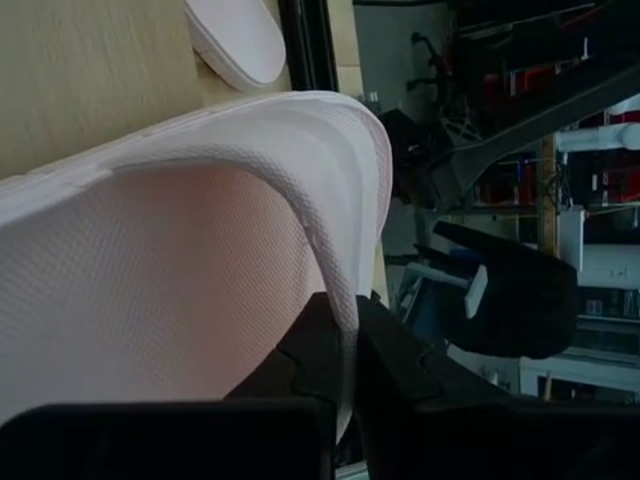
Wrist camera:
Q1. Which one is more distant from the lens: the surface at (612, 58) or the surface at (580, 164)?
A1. The surface at (580, 164)

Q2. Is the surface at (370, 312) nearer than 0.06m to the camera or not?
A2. Nope

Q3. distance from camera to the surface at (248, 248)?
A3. 0.15m

